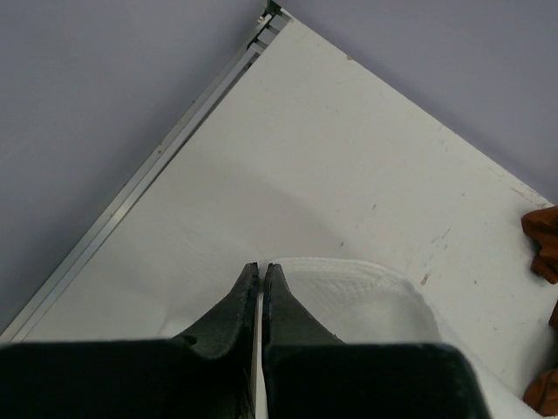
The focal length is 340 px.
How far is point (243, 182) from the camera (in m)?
0.371
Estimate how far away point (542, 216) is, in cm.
41.3
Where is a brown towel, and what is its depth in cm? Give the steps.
Location: (539, 224)
Opposite edges: (539, 210), (539, 274)
Size in pixels = 274 - 210 = 64 px
Real size ≈ 7.9 cm
Distance = focal length * real size / size in pixels = 340 * 7.9 / 64 = 42.0 cm
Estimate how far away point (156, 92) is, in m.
0.334
